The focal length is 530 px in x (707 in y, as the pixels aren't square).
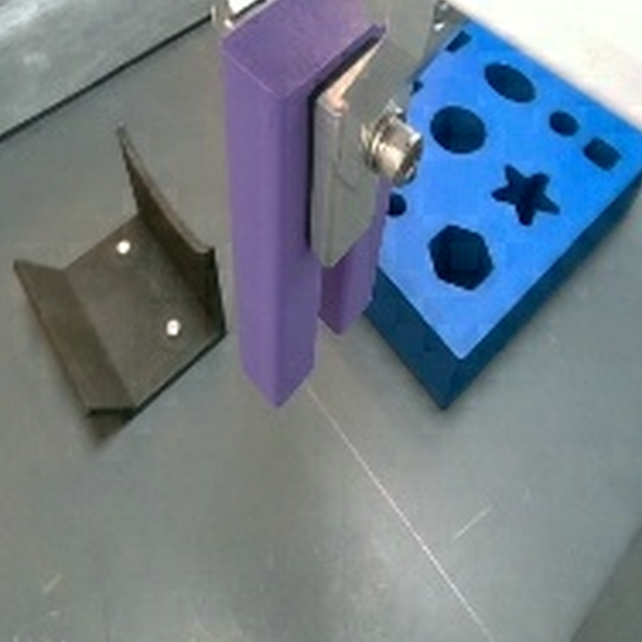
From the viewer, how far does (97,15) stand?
1.666ft

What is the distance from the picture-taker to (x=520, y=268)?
0.362 meters

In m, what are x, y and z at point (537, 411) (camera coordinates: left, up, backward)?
(-0.146, -0.046, -0.374)

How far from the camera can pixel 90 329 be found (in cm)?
37.7

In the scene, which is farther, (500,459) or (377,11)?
(500,459)

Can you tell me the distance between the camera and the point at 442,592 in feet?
1.052

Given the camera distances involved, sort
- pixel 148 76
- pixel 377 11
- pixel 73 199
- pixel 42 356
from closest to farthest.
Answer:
pixel 377 11 < pixel 42 356 < pixel 73 199 < pixel 148 76

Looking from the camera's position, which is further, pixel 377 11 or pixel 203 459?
pixel 203 459

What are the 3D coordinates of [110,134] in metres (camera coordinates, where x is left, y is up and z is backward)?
(0.198, 0.132, -0.484)

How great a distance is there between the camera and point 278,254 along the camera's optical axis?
0.452 ft

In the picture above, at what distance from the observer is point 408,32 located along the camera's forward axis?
103 mm

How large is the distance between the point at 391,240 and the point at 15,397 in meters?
0.278

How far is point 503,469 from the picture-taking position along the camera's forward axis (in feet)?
1.163

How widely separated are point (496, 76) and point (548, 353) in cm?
19.0

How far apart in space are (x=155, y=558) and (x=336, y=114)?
0.275 meters

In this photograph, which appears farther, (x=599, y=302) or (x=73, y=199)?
(x=73, y=199)

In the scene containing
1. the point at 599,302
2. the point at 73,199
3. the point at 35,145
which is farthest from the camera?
the point at 35,145

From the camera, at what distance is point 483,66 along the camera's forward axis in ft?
1.493

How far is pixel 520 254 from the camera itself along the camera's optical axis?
36.7cm

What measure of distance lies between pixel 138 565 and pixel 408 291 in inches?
8.33

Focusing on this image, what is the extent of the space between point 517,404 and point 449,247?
93mm

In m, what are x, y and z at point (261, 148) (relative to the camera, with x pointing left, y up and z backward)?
(0.014, 0.030, -0.120)

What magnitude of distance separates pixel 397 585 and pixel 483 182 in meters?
0.219
